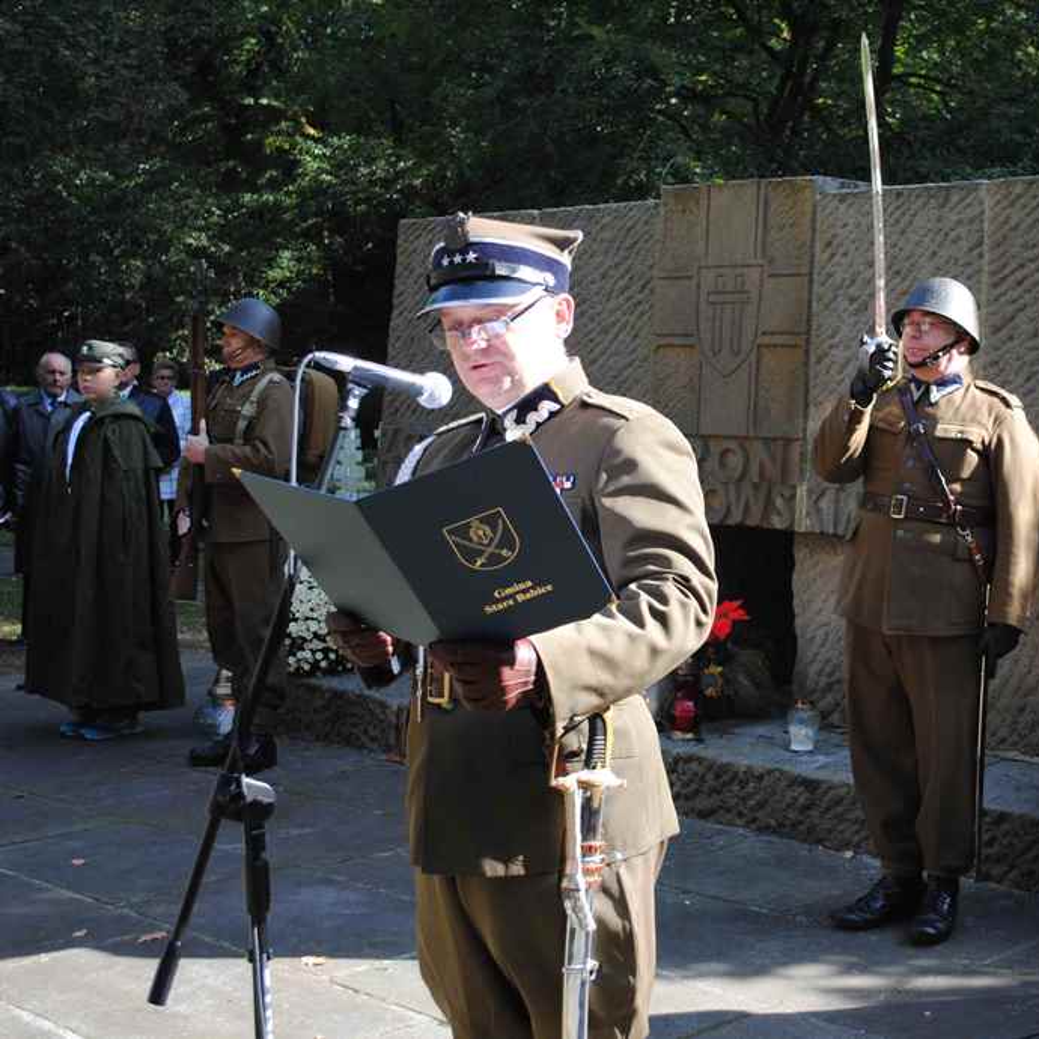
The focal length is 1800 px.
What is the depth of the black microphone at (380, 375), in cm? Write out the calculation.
Edge pixels: (308, 359), (452, 387)
Physical size across the line of sight: about 26.3 cm
Size in pixels = sqrt((452 - 308)^2 + (387 - 359)^2) = 147 px
Distance = focal length * physical size / size in pixels = 1800 * 26.3 / 147 = 322.0 cm
